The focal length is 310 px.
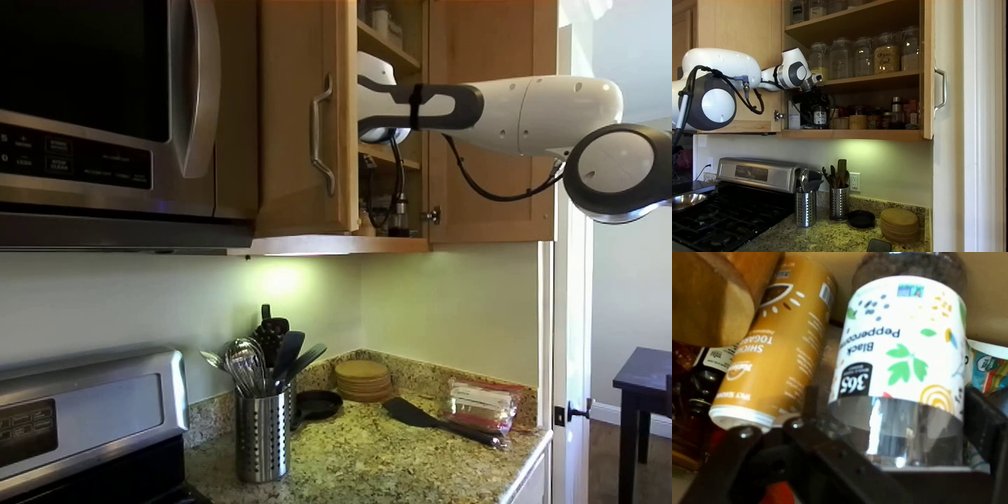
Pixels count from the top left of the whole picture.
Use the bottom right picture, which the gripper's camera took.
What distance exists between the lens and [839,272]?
20.2cm

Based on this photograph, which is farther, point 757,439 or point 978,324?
point 978,324

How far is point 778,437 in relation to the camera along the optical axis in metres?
0.12

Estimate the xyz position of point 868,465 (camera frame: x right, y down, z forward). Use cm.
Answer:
(0.8, 2.5, 8.9)

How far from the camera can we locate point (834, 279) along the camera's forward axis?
20.7cm

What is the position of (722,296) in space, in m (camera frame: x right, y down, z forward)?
(-0.056, -0.039, 0.144)

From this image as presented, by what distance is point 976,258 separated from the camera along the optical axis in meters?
0.17

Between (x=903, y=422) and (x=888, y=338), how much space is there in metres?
0.04

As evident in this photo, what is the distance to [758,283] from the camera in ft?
0.52

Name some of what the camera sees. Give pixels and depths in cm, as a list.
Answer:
- spice bottle (899, 347): 13.2 cm
- orange-yellow seasoning can (786, 338): 17.0 cm
- wooden container (702, 280): 13.6 cm

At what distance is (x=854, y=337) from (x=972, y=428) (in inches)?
2.84

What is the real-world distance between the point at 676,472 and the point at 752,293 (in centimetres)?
18.6

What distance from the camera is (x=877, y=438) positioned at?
0.12 m

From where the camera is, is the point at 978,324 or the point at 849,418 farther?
the point at 978,324

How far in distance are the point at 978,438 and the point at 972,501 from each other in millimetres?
66

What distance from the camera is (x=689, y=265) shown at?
12.9 cm

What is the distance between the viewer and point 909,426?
0.12 m

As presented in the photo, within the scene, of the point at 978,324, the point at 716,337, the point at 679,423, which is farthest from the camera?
the point at 679,423
